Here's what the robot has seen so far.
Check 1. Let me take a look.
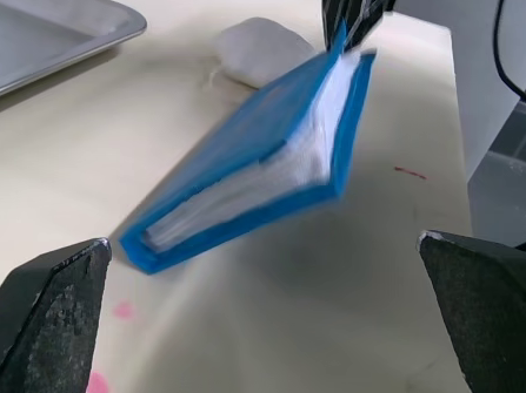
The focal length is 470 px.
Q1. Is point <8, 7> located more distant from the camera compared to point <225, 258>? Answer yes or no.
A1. Yes

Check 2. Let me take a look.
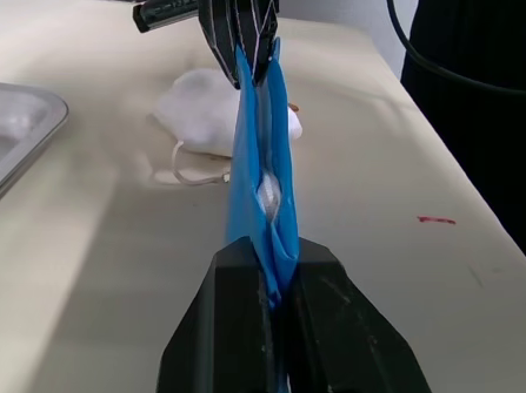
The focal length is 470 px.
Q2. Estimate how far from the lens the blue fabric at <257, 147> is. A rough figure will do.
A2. Estimated at 0.11 m.

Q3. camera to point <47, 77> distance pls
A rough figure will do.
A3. Roughly 0.36 m from the viewpoint.

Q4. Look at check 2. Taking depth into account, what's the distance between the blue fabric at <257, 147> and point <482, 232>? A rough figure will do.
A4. Roughly 0.18 m in a straight line.

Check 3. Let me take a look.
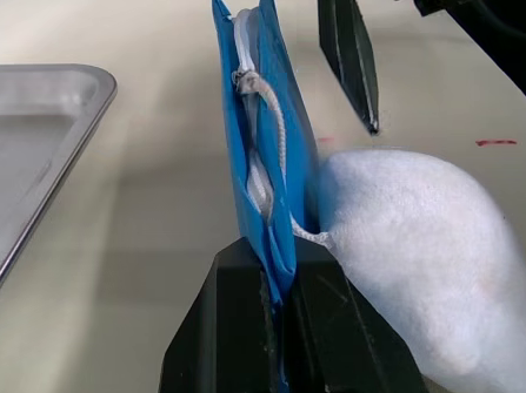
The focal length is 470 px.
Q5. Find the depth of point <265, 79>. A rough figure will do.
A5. Its depth is about 0.11 m.

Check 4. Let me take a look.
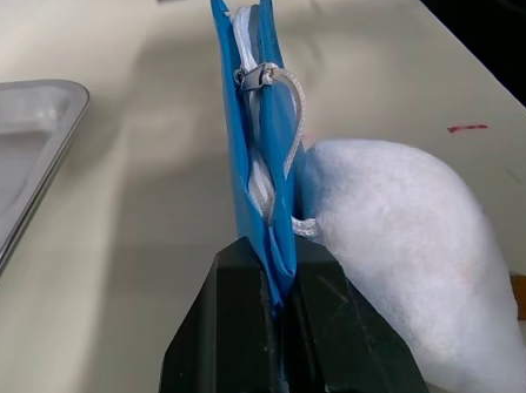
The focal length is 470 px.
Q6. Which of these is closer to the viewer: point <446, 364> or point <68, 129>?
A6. Pretty sure it's point <446, 364>.

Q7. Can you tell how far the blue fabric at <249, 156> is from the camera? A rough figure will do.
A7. It's 0.10 m away.

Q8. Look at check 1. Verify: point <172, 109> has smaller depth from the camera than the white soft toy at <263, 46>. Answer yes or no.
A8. Yes

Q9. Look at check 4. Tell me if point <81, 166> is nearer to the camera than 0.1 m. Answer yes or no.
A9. No

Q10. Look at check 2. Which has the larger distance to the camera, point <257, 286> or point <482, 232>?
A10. The more distant is point <482, 232>.

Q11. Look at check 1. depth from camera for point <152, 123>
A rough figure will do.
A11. It's about 0.27 m away.

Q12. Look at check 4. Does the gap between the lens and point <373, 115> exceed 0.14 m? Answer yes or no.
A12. Yes

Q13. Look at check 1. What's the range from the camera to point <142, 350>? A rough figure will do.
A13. Point <142, 350> sits about 0.15 m away.

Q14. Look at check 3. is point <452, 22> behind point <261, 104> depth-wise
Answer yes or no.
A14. Yes

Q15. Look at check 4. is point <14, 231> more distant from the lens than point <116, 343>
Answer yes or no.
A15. Yes

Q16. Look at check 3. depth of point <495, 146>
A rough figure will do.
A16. 0.25 m from the camera.

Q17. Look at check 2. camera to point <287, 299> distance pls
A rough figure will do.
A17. The depth is 0.07 m.

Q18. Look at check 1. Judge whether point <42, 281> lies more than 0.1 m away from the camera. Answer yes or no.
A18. No

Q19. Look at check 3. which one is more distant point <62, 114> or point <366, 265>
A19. Looks like point <62, 114>.

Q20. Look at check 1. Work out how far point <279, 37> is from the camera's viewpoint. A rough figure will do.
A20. It's about 0.34 m away.

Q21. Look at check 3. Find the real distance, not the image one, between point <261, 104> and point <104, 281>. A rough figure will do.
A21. Roughly 0.11 m in a straight line.

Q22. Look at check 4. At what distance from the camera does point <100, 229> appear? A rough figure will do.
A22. Maybe 0.21 m.

